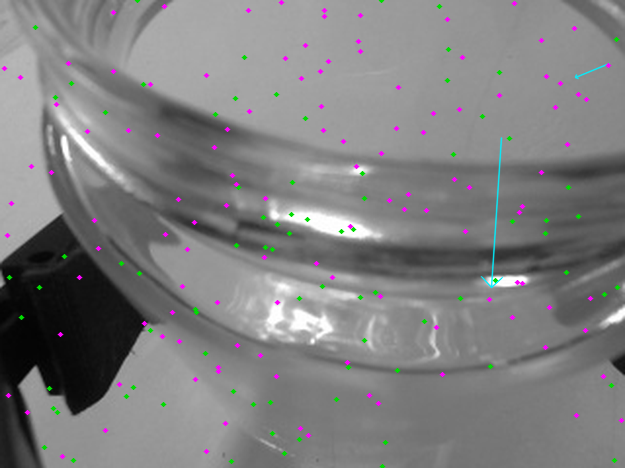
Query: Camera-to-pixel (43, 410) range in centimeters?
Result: 16.3cm
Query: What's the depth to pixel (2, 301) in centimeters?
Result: 6.9cm
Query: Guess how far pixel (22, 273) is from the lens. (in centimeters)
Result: 6.8cm
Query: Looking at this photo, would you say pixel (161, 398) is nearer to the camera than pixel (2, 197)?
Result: yes
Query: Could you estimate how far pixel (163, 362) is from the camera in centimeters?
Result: 17.5cm
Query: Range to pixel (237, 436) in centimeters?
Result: 16.0cm
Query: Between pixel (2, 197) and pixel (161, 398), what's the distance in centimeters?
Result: 13.9cm
